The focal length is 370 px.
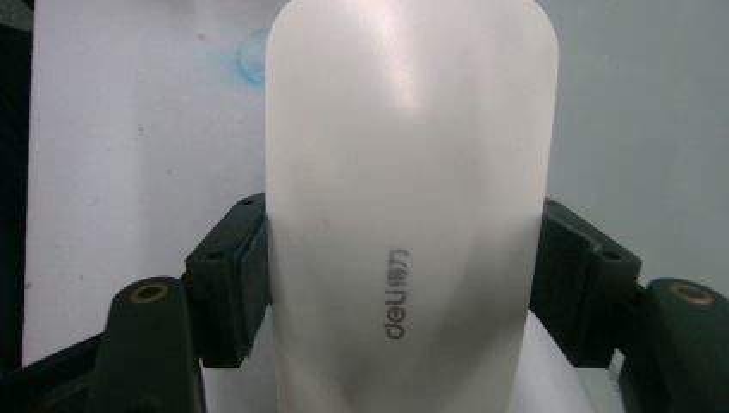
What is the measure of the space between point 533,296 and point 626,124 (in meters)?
0.106

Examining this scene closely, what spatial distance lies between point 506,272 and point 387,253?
0.092 ft

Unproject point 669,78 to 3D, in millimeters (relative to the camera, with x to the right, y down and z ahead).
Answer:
(117, -49, 141)

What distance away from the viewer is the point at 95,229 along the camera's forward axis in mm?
134

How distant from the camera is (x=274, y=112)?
0.084 m

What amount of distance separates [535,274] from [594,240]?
1.9 cm

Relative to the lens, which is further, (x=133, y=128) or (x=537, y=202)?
(x=133, y=128)

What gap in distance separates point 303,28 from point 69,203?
116 mm

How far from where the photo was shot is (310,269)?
0.088m

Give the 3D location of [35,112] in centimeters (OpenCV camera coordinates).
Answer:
(-12.8, -3.7, 14.5)

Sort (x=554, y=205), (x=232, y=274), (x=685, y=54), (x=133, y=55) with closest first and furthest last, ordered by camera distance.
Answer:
(x=232, y=274) < (x=554, y=205) < (x=685, y=54) < (x=133, y=55)

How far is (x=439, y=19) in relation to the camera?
7.8 cm

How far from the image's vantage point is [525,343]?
0.162m

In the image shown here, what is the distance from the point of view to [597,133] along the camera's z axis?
6.27 inches

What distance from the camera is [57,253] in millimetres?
128

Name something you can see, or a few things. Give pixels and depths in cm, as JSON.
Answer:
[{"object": "eraser", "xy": [408, 172], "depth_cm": 8.2}]

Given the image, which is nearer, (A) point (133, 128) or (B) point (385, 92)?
(B) point (385, 92)

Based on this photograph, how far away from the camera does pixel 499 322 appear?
0.089 meters
